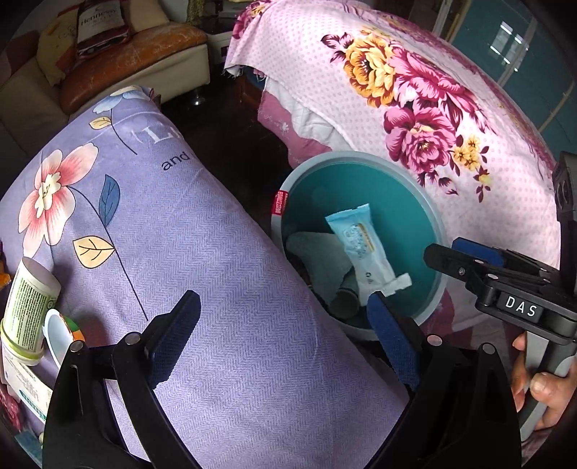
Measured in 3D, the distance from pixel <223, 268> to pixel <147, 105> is 24.6 centimeters.
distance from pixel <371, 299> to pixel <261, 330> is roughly 7.1 centimeters
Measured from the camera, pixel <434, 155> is 26.1 centimeters away.
